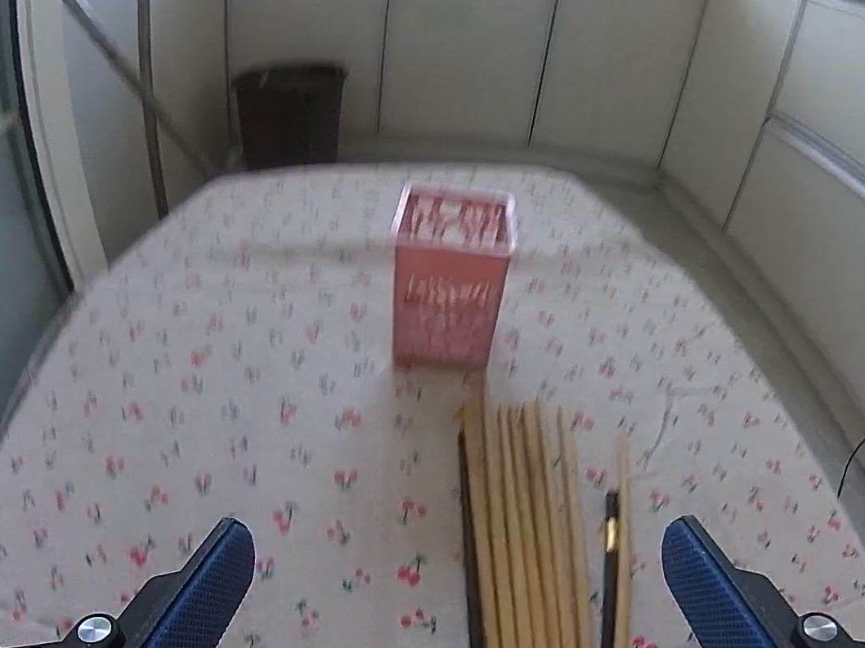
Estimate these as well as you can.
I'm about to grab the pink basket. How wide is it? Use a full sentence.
The real width of the pink basket is roughly 68 millimetres.
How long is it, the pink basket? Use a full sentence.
Measured end to end, the pink basket is approximately 128 millimetres.
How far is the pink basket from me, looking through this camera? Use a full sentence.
The distance between the camera and the pink basket comes out to 316 millimetres.
